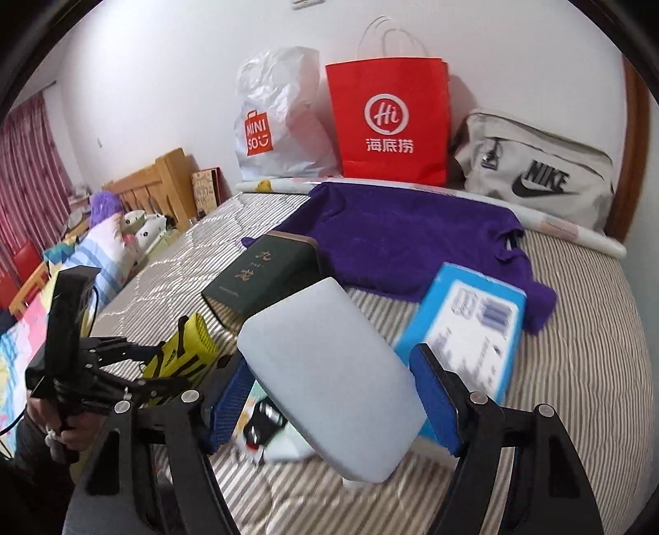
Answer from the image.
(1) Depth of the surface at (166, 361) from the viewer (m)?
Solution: about 0.205 metres
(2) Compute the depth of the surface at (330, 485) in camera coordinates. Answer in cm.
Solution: about 14.7 centimetres
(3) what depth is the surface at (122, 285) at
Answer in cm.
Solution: about 79.2 centimetres
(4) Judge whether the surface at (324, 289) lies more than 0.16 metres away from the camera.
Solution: no
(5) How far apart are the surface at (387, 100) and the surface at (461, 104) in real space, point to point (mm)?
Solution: about 186 millimetres
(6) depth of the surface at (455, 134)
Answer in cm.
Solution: about 43.3 centimetres
